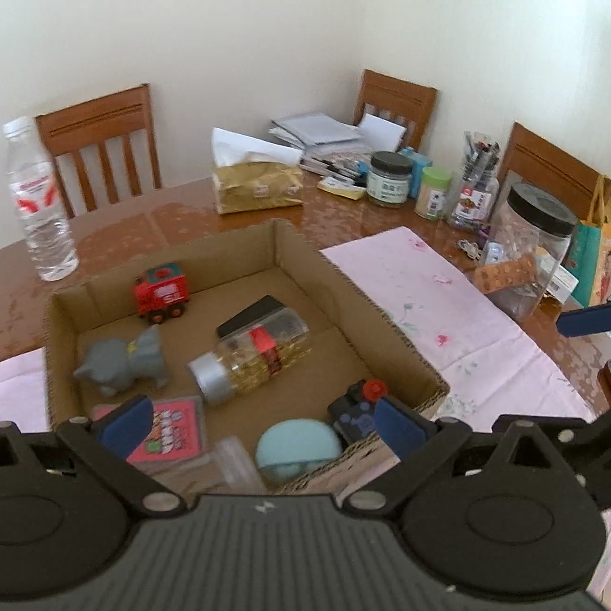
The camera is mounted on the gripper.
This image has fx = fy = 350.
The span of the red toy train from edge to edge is two inches.
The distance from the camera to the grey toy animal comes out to ten inches.
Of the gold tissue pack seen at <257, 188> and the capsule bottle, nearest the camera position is the capsule bottle.
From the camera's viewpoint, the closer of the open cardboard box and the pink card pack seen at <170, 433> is the pink card pack.
